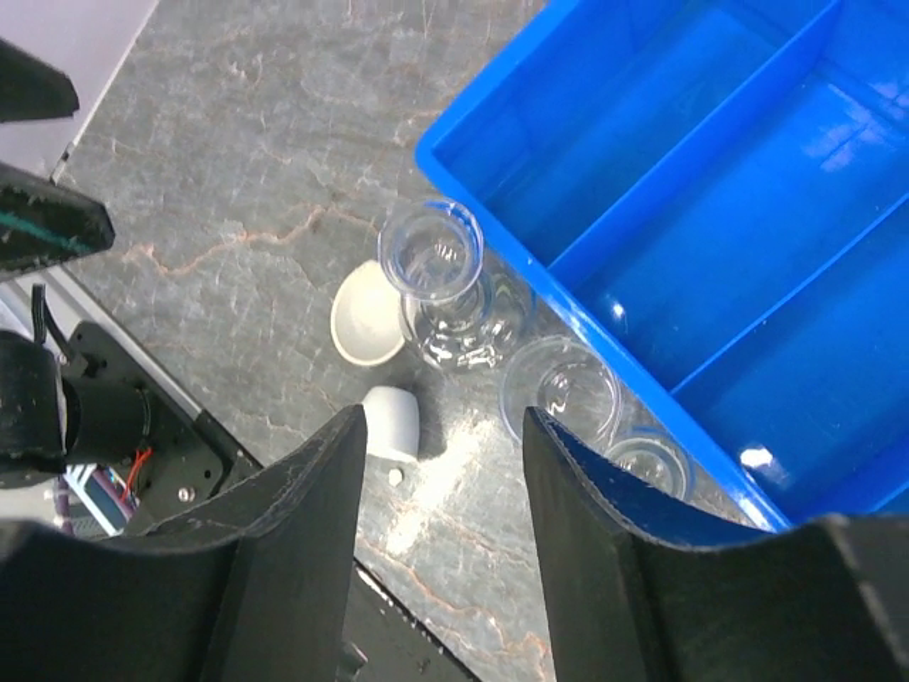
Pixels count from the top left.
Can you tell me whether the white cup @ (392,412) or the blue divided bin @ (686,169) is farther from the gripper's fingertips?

blue divided bin

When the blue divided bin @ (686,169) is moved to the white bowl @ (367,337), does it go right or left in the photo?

left

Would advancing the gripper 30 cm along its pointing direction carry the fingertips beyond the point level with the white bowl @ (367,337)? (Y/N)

Y.

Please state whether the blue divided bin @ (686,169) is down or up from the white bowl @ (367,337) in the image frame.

up

